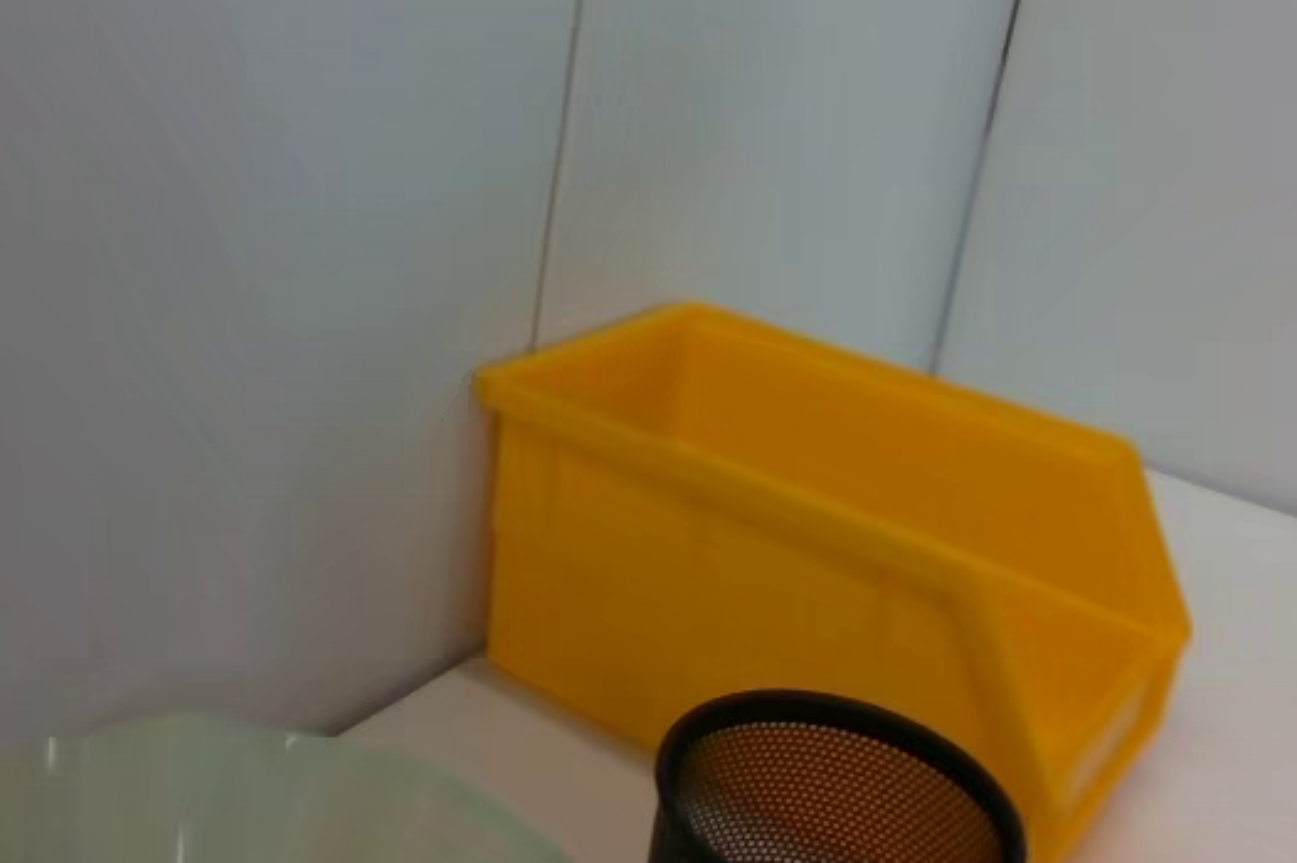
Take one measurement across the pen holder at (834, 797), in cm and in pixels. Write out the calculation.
True size ≈ 8.3 cm
Edges: (657, 792), (1004, 792)
Apparent size = 1004 - 657 = 347 px
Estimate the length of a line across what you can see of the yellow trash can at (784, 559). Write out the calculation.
True size ≈ 24.7 cm
Edges: (492, 452), (1168, 700)
Apparent size = √((1168 - 492)² + (700 - 452)²) = 720 px
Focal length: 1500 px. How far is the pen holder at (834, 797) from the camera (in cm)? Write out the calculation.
Depth = focal length · true size / apparent size = 1500 · 8.3 / 347 = 35.9 cm
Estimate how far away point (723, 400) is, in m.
0.61
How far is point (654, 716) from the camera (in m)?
0.51
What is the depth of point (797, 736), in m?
0.38
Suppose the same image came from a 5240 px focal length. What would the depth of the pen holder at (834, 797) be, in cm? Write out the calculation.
Depth = focal length · true size / apparent size = 5240 · 8.3 / 347 = 125.3 cm
